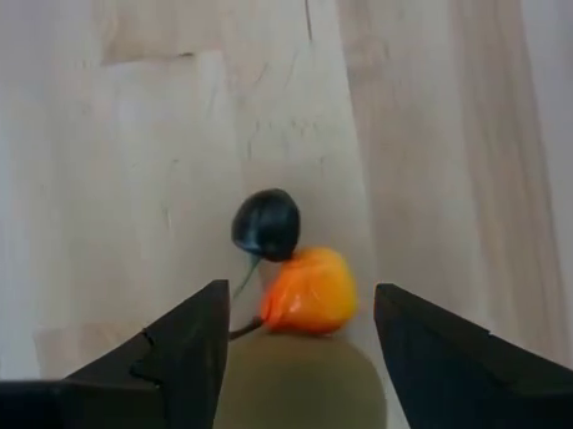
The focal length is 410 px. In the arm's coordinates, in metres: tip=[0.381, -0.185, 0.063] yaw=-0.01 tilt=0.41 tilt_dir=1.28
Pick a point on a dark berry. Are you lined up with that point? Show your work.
Dark berry: pixel (266, 223)
Where the gripper would land: (289, 289)
Gap right in the image ≈ -0.007 m
Gap up in the image ≈ 0.022 m
Image right, in the arm's axes = (cos(yaw), sin(yaw)) = (cos(-0.01), sin(-0.01)) = (1.000, -0.010)
Image up, in the arm's axes = (-sin(yaw), cos(yaw)) = (0.010, 1.000)
Move = gap right · image right + gap up · image up = -0.007 · (1.000, -0.010) + 0.022 · (0.010, 1.000) = (-0.007, 0.022) m
Target = tip + move = (0.381, -0.185) + (-0.007, 0.022) = (0.374, -0.163) m
Length of the move = √((-0.007)² + 0.022²) = 0.023 m
Lined up (within 0.02 m)? 0.023 ≥ 0.02, so no
